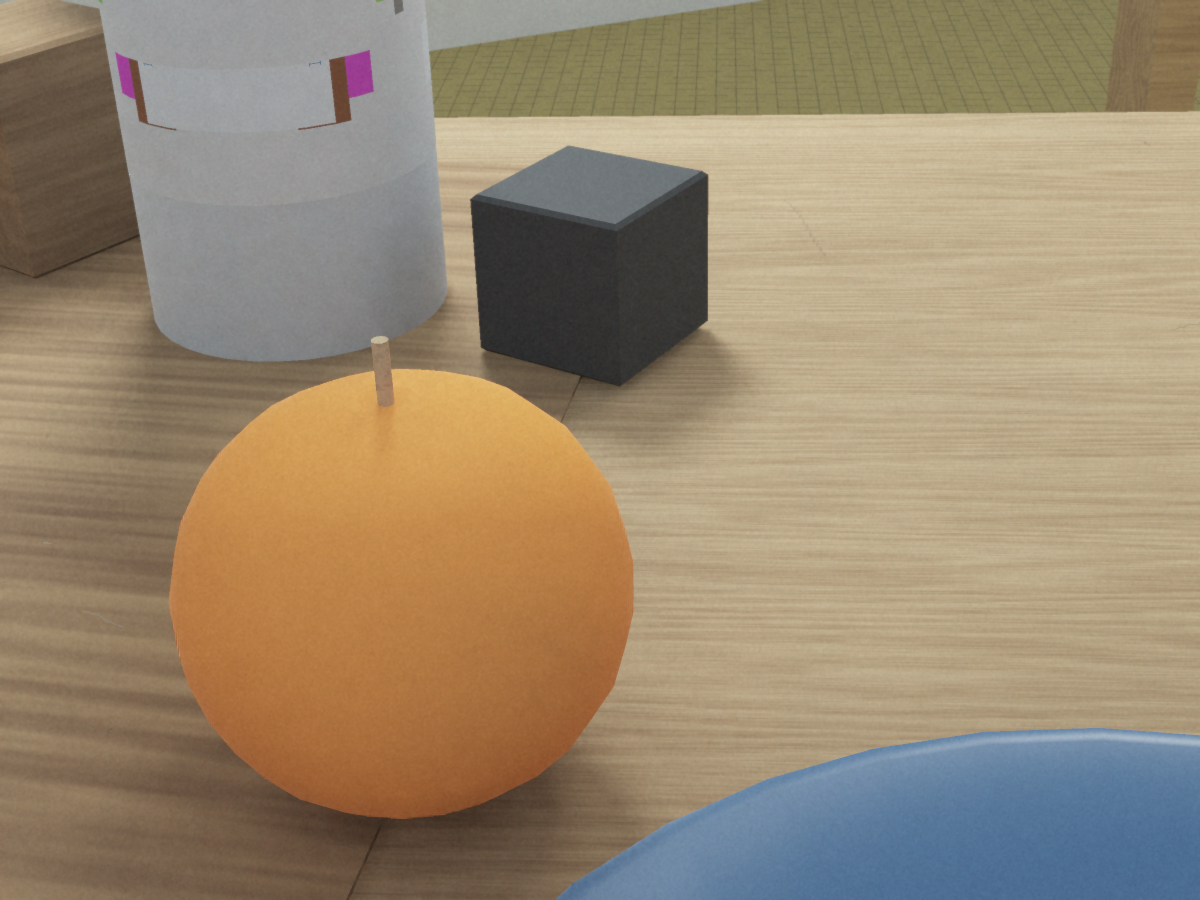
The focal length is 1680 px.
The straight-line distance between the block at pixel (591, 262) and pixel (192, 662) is 16.3 centimetres.
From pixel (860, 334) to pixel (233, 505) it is 21.3 centimetres.
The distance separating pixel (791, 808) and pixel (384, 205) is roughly 21.1 centimetres.
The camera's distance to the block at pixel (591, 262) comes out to 37.7 centimetres.
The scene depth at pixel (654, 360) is 39.9 centimetres.
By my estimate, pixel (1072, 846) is 23.5 centimetres from the camera.
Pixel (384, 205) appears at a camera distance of 40.0 centimetres.
